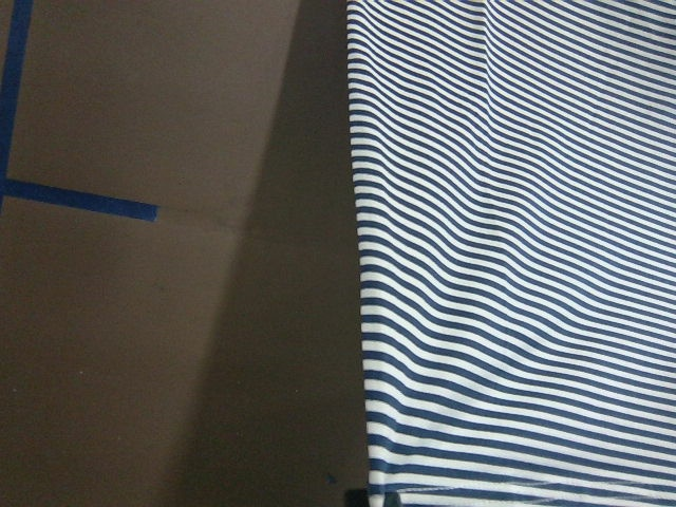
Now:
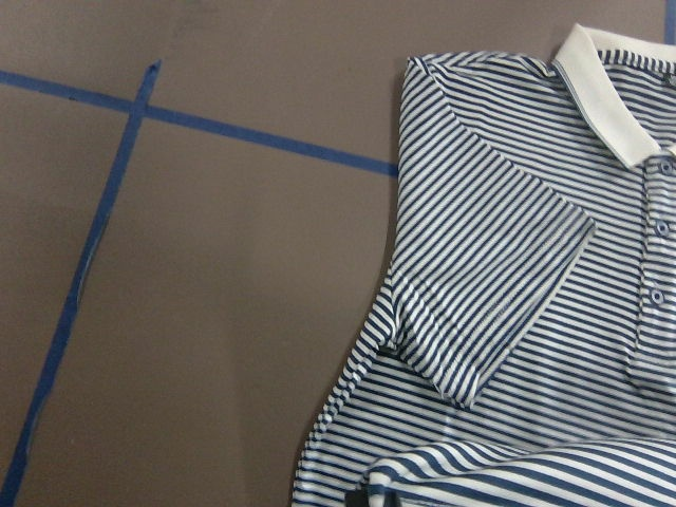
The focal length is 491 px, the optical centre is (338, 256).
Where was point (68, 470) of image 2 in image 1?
out of view
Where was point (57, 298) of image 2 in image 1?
out of view
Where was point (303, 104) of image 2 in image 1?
out of view
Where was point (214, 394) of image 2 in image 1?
out of view
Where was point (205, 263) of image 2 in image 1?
out of view
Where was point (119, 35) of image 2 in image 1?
out of view
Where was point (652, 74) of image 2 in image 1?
out of view
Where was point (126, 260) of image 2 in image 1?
out of view
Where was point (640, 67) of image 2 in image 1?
out of view
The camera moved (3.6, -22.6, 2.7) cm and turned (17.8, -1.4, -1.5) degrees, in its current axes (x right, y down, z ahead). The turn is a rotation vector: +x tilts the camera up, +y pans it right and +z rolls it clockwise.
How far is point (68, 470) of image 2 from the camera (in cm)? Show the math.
Match in image 1: out of view, so can't triangulate
Depth ≈ 29.9 cm
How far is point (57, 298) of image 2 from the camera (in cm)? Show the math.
Match in image 1: out of view, so can't triangulate
Depth ≈ 32.3 cm
